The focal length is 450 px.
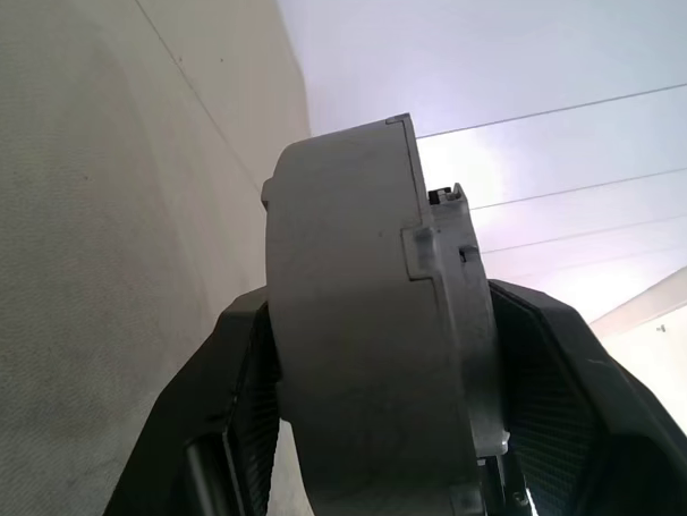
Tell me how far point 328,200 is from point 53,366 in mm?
69

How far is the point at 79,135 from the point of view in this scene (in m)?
0.12

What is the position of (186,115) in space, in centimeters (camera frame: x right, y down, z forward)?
(-7.2, -6.6, 20.3)

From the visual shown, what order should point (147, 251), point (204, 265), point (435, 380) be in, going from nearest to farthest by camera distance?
point (435, 380) < point (147, 251) < point (204, 265)

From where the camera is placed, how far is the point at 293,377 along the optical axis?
0.07 meters

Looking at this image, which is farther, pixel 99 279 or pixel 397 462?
pixel 99 279

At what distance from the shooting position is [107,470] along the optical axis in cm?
10.2

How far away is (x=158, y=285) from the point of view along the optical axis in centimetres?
14.7

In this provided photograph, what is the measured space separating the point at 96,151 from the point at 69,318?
0.05 metres

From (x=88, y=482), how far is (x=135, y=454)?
0.05 m

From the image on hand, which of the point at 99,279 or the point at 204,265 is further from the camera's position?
the point at 204,265

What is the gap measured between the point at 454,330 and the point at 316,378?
0.02 metres

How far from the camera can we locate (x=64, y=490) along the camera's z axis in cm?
8.9

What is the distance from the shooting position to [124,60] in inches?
6.08

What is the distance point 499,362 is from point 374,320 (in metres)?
0.02

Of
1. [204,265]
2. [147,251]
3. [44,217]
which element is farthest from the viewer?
[204,265]

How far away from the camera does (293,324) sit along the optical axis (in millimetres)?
74

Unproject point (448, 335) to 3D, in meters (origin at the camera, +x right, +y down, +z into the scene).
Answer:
(0.016, 0.012, 0.069)

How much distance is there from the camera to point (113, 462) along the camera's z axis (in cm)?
10.5

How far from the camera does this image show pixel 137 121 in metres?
0.15

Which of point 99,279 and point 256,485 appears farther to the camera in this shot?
point 99,279

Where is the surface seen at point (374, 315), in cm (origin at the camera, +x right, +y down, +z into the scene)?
(0.5, 0.9, 7.1)

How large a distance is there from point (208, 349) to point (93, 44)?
4.67 inches
